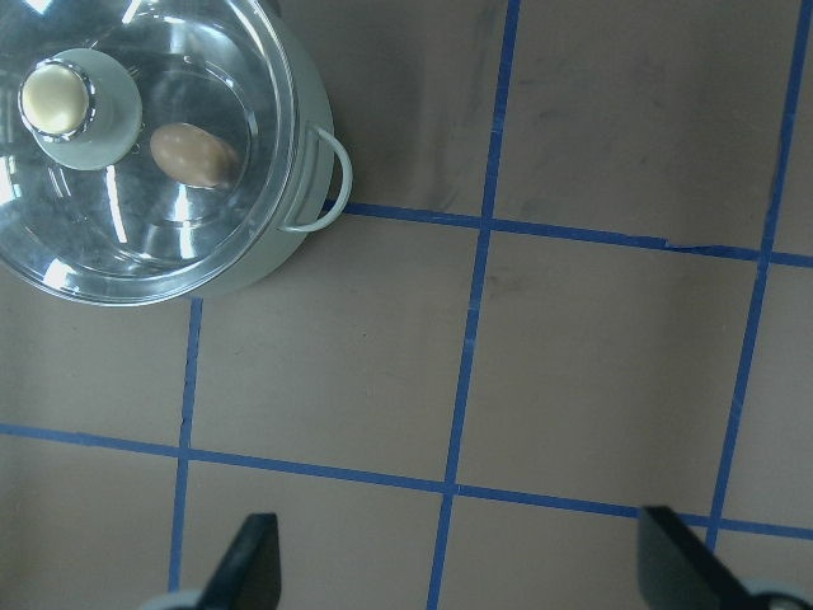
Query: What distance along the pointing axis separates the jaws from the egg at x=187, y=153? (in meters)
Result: It's 0.27 m.
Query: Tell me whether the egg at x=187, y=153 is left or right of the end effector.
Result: left
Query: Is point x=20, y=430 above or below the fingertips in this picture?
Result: In the picture, point x=20, y=430 is above the fingertips.
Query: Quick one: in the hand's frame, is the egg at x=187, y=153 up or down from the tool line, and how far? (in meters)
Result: Shift 0.14 m up.
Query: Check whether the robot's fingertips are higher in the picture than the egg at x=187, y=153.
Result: No.
